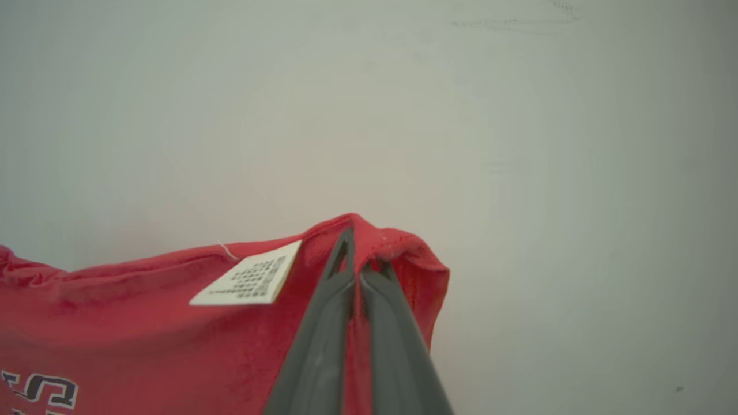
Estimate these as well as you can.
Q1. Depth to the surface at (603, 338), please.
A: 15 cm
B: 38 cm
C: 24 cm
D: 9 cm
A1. C

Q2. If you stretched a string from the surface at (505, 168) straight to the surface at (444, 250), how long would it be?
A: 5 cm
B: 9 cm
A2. B

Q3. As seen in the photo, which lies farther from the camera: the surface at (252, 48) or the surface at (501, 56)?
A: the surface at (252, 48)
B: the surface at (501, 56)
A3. A

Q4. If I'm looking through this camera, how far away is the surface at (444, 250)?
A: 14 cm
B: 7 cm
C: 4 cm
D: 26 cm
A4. D

